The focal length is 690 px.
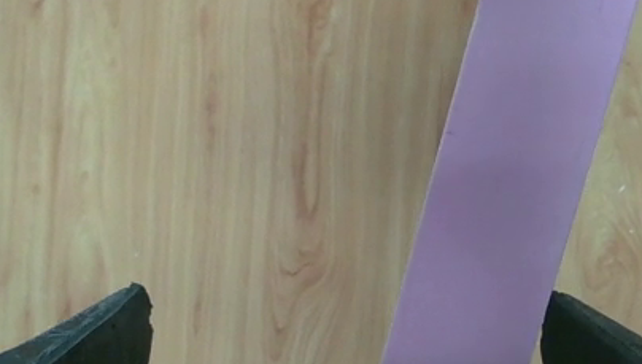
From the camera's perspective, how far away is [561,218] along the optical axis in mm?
94

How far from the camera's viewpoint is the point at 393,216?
44.5 centimetres

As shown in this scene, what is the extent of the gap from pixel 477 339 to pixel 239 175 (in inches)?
15.96

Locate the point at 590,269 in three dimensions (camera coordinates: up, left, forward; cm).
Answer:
(-5.1, -15.8, 39.3)

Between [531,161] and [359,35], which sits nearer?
[531,161]

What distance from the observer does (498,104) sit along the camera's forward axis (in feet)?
0.311

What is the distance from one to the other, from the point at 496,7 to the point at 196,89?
1.424 ft

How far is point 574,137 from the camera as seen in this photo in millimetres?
93

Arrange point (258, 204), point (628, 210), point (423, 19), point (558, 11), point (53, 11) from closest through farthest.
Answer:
point (558, 11), point (628, 210), point (423, 19), point (258, 204), point (53, 11)

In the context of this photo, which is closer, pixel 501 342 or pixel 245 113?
pixel 501 342

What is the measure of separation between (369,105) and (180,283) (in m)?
0.193

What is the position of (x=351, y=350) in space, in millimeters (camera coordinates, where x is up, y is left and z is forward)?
(-112, -21, 452)

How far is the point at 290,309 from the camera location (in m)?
0.472

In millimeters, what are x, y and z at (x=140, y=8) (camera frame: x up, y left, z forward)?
(131, 136, 535)

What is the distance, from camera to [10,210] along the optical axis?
22.90 inches

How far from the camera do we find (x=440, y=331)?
9.8 cm

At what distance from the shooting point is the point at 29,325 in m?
0.568

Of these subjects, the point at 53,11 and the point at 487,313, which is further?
the point at 53,11

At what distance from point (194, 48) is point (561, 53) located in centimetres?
44.6

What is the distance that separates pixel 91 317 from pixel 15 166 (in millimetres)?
509

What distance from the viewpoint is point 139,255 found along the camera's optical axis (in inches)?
20.70

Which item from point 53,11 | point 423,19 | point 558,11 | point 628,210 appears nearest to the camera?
point 558,11

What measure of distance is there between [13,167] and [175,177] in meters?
0.162
